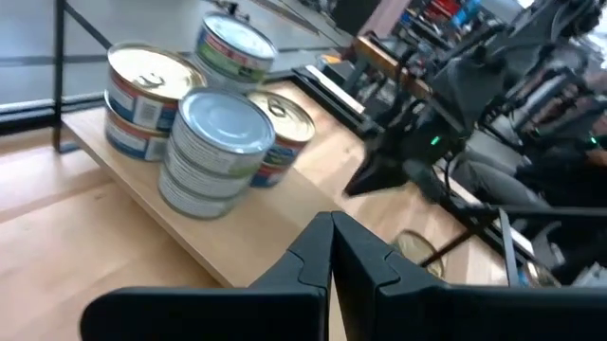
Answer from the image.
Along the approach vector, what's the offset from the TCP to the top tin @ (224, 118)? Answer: 6.6 in
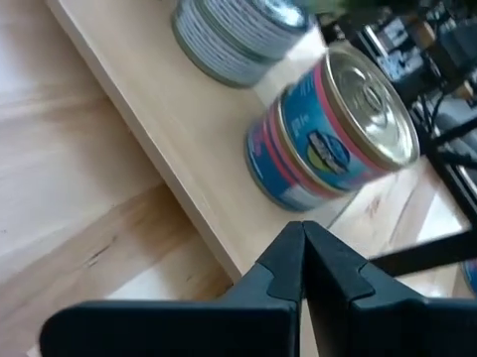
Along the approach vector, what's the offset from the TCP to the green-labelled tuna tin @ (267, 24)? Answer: 5.1 in
